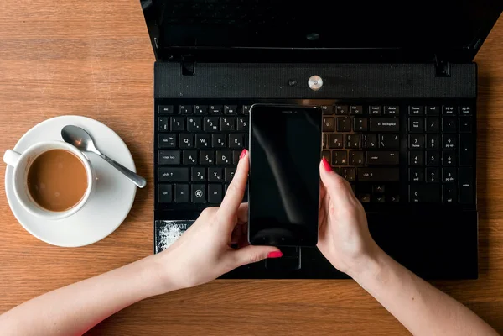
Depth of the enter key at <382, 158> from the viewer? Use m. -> 0.842m
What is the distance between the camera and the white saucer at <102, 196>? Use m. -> 0.848m
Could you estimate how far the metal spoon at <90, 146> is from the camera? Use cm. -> 84.8cm
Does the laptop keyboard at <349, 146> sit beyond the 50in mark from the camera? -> no
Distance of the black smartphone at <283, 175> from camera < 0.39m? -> no
